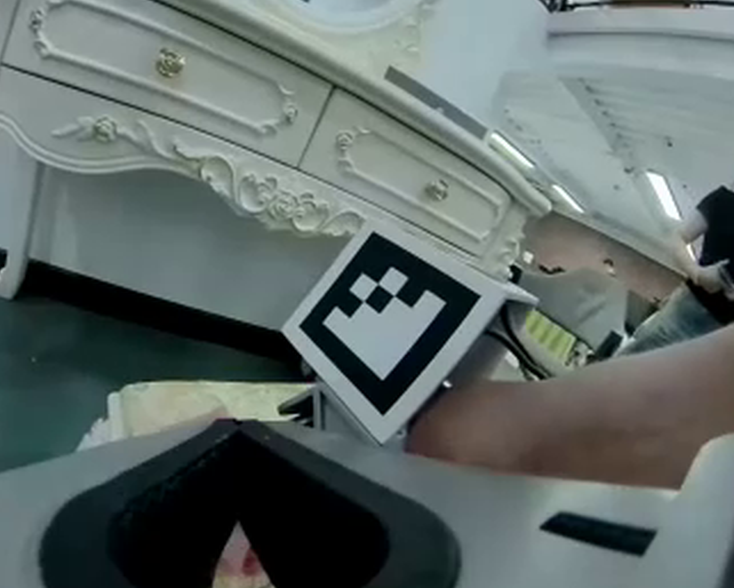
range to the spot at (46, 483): 0.050m
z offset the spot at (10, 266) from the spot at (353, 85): 0.118m
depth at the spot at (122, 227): 0.698m
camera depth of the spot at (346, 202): 0.490m
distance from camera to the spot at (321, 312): 0.142m
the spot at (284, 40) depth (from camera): 0.327m
